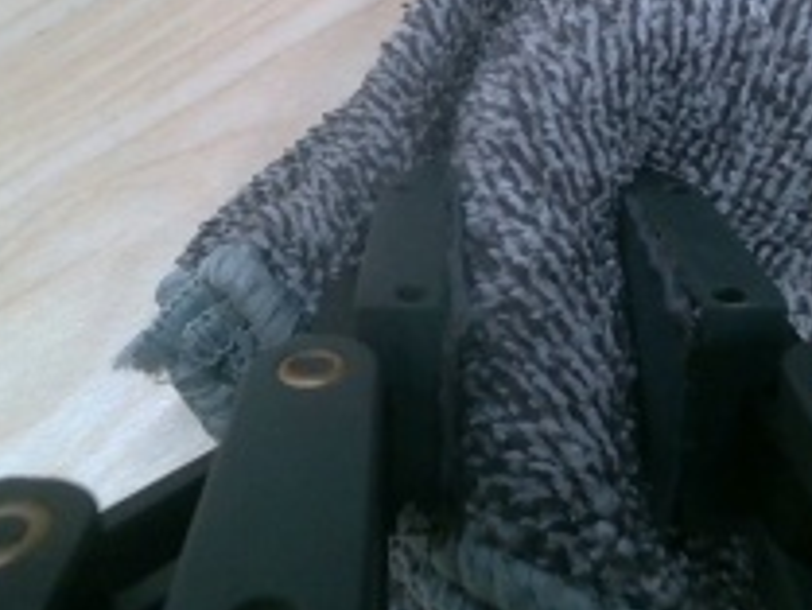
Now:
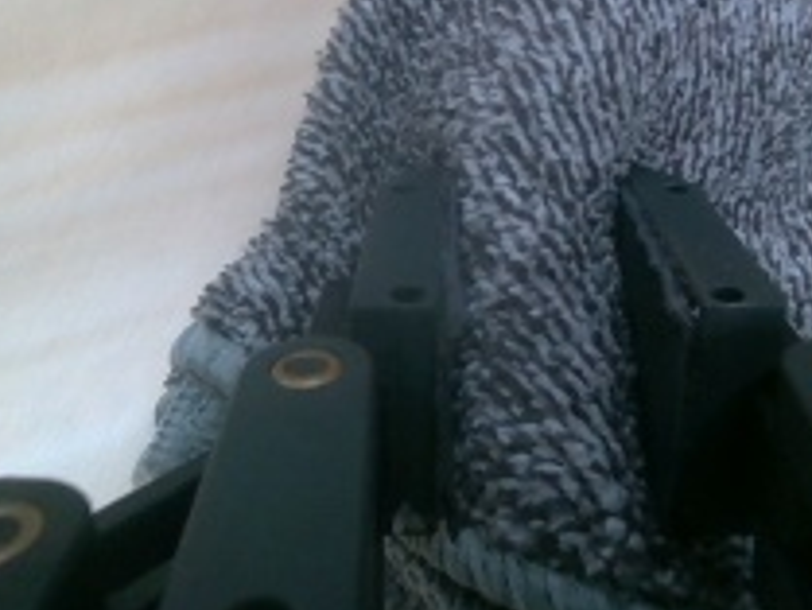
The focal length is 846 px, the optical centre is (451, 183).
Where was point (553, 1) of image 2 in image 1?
moved
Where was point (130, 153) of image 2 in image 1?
out of view
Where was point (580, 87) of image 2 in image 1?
moved
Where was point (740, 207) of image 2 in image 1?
moved
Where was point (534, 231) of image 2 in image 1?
moved
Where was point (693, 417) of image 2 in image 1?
on the gripper
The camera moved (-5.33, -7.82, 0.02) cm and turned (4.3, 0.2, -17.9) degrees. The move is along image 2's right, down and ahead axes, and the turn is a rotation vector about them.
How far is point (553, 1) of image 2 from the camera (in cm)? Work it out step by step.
Match in image 1: it moved, so can't triangulate
Depth: about 9.5 cm
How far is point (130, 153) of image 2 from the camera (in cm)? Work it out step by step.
Match in image 1: out of view, so can't triangulate
Depth: about 15.1 cm
